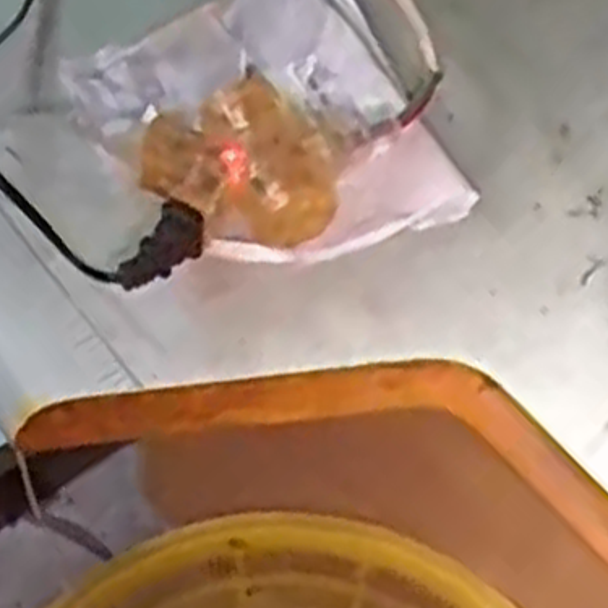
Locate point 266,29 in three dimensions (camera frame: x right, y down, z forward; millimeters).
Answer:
(-19, -131, 570)

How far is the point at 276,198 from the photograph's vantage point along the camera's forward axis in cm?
47.4

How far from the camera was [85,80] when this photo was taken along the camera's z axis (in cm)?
53.3

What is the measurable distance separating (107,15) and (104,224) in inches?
5.44

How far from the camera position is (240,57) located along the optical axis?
1.808 ft

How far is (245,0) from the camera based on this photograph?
57.3 cm

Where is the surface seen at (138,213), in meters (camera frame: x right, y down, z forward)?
(-0.074, -0.040, 0.514)

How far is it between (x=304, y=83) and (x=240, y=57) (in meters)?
0.03

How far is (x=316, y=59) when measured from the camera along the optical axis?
543 mm

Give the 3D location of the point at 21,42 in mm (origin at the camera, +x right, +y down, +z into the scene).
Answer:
(-138, -127, 560)

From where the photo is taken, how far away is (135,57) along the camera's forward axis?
21.60 inches

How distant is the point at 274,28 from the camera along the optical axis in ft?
1.86

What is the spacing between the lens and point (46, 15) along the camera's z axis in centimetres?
57.3

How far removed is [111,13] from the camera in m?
0.59
